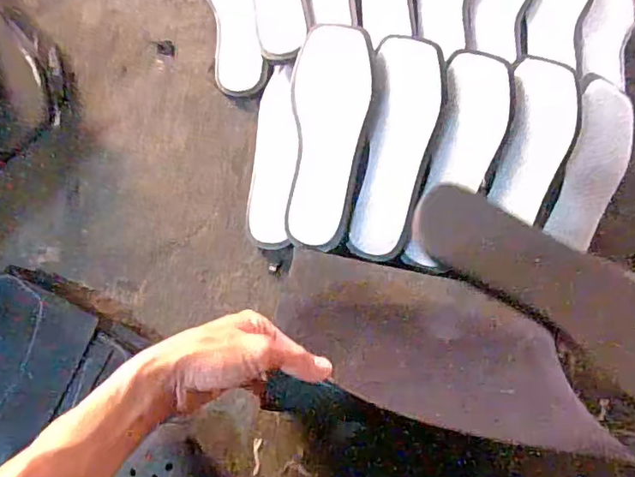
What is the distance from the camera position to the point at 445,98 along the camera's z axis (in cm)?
57.8

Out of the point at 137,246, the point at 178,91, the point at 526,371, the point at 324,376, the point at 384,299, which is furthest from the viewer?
the point at 178,91

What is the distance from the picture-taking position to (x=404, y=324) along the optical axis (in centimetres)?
55.0

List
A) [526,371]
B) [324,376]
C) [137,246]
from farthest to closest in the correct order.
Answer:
[137,246] → [526,371] → [324,376]

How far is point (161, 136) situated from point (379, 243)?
307 millimetres

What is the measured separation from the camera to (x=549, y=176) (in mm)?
568

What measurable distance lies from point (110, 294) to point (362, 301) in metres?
0.280

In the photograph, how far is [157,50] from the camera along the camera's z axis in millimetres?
705

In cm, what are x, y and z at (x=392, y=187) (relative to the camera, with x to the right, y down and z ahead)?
(8.2, -5.5, 57.3)

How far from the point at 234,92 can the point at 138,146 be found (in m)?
0.137

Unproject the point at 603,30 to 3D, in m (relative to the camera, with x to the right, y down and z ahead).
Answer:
(0.361, -0.263, 0.668)

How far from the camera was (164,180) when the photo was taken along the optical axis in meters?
0.641

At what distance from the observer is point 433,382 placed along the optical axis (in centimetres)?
53.0

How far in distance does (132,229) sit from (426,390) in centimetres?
37.8

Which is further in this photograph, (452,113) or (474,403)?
(452,113)

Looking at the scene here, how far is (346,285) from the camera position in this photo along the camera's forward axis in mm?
563

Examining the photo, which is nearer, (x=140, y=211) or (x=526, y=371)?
(x=526, y=371)

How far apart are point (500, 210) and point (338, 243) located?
0.178 metres

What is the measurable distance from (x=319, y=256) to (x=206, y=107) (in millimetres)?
258

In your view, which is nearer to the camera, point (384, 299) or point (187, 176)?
point (384, 299)

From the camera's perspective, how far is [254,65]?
67.2 cm

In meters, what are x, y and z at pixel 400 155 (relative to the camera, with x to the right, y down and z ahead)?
(0.090, -0.090, 0.574)

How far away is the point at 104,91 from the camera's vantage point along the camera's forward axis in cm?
67.4
